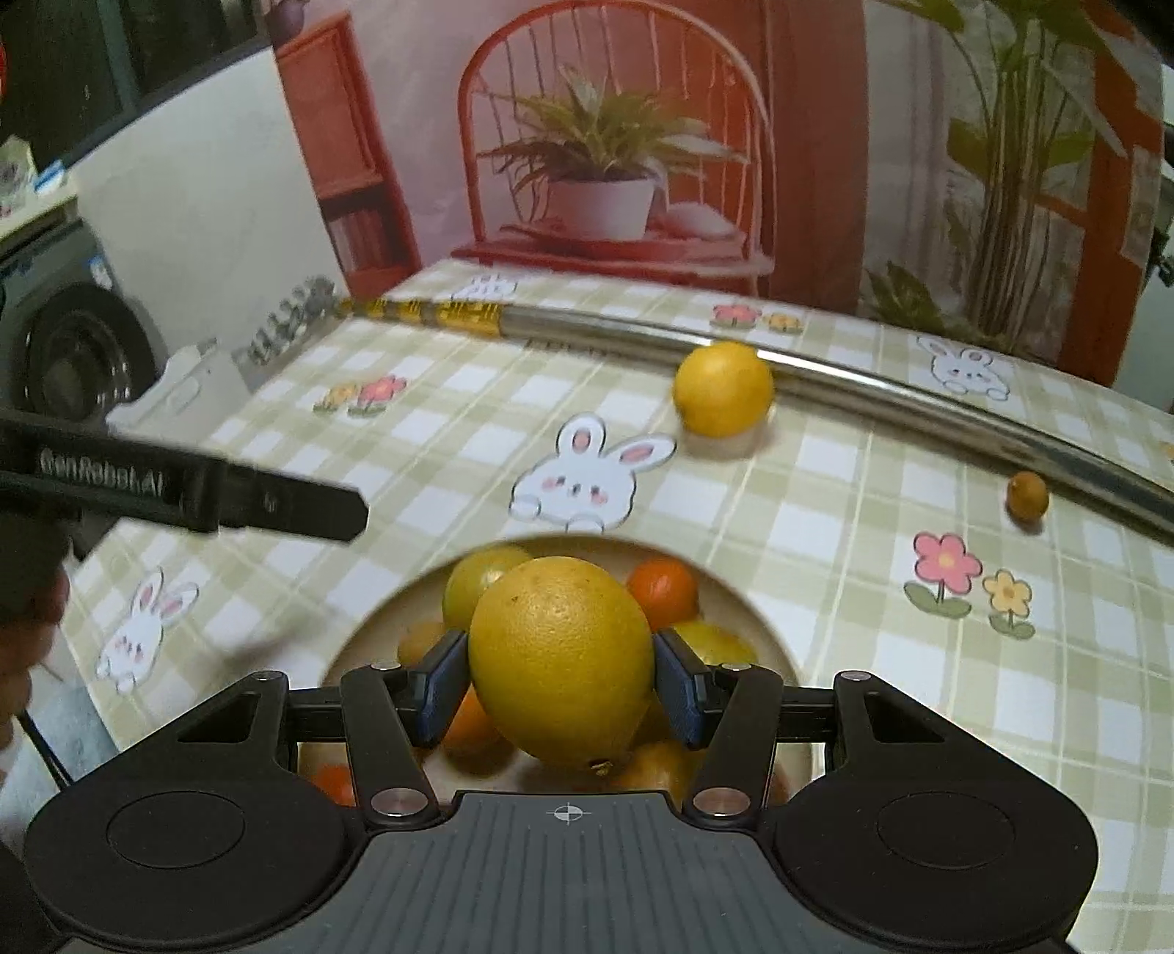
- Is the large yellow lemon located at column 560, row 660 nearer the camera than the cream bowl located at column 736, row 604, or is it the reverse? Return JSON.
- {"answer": "large yellow lemon"}
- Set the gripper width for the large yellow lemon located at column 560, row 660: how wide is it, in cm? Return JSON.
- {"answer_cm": 4.4}
